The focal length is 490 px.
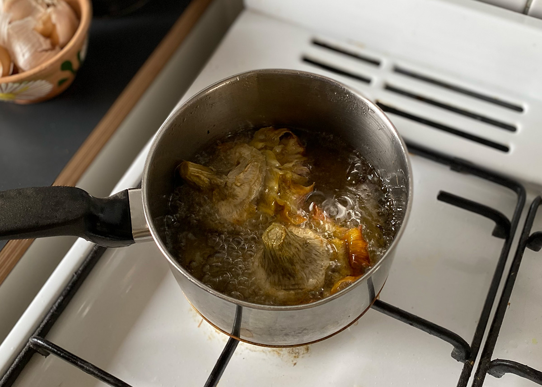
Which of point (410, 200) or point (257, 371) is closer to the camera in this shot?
point (410, 200)

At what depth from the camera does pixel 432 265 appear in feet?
1.63

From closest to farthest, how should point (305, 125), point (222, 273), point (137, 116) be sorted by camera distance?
point (222, 273)
point (305, 125)
point (137, 116)

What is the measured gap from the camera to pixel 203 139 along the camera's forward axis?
487mm

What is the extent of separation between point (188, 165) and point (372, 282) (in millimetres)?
192

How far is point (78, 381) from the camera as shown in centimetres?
45

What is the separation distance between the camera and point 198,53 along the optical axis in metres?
0.72

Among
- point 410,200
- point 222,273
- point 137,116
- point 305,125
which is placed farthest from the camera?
point 137,116

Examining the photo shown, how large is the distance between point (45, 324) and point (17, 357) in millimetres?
35

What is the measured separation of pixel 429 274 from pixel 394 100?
0.20 m

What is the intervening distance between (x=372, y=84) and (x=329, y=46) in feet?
0.27

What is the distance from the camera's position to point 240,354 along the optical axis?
46cm

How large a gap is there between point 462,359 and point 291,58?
385 millimetres

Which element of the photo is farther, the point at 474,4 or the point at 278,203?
the point at 474,4

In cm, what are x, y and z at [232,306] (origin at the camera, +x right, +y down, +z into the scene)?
(-3, 8, 34)

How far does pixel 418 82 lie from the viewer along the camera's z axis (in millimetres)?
583

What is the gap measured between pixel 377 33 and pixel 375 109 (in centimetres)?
22

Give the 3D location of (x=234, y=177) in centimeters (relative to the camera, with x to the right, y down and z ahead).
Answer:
(-3, -1, 44)

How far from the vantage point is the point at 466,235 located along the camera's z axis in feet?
1.68

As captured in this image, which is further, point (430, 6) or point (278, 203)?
point (430, 6)

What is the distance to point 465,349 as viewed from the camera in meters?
0.43

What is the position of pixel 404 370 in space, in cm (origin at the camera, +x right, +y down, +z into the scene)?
(12, 16, 45)

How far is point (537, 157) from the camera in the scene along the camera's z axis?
524 mm
